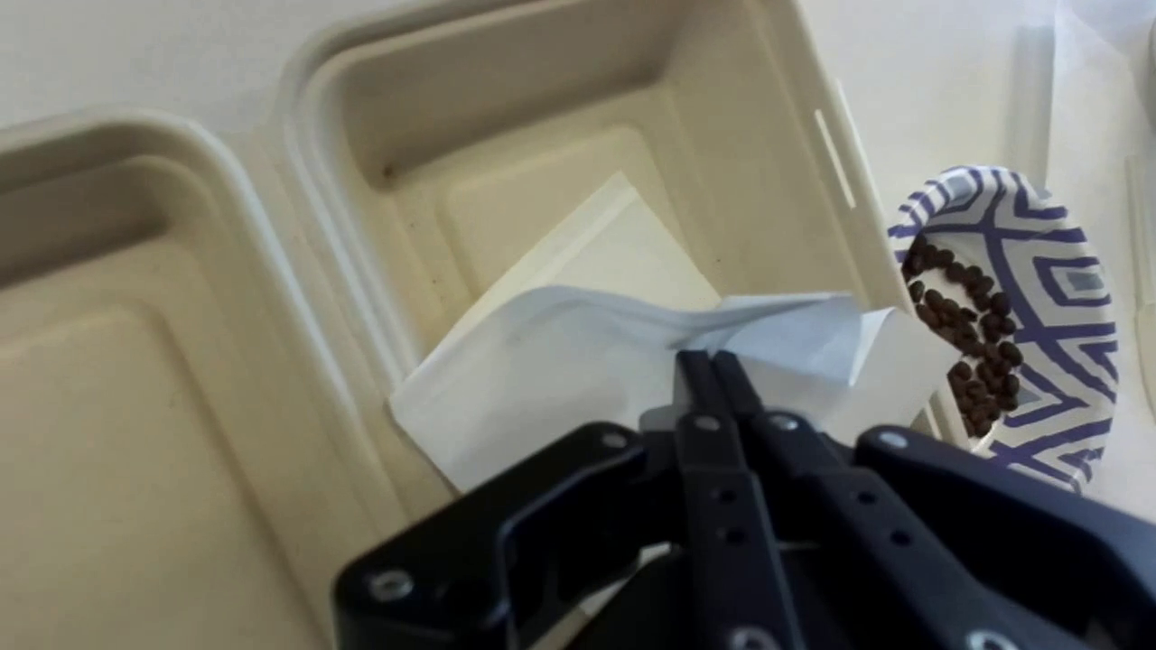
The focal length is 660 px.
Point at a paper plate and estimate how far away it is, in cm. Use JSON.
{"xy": [977, 210], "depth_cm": 27.7}
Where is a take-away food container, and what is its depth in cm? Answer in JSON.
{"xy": [242, 269], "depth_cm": 15.9}
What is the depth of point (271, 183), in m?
0.15
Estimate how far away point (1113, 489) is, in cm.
34.3
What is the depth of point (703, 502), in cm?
9.6
